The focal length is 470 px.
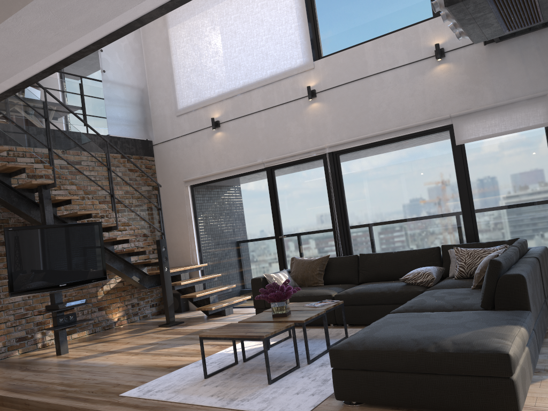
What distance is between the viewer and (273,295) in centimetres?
395

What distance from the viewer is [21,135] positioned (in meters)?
5.31

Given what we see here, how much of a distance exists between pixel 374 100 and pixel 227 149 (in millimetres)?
2421

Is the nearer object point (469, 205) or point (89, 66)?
point (469, 205)

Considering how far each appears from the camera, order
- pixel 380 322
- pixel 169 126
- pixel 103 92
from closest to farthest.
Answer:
pixel 380 322
pixel 103 92
pixel 169 126

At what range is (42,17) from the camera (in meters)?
2.24

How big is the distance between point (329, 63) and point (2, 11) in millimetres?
4647

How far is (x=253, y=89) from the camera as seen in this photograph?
275 inches

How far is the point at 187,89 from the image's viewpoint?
7700mm

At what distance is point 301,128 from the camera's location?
6.57 meters

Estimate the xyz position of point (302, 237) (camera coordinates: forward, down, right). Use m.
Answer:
(6.72, 0.35, 0.40)

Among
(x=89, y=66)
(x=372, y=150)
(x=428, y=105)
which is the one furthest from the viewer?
(x=89, y=66)

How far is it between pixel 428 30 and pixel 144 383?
15.9 ft

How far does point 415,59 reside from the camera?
18.6 feet

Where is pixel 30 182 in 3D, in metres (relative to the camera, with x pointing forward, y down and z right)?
(5.42, -0.34, -2.78)

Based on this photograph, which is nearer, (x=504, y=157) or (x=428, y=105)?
(x=504, y=157)

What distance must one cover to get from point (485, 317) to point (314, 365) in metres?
1.36

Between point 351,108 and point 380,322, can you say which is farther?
point 351,108

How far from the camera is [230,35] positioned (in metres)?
7.17

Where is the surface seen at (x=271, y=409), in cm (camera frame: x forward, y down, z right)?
(290, 120, -2)

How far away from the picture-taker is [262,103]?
22.7 feet

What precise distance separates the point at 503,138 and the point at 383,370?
365 cm

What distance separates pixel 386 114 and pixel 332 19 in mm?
1548
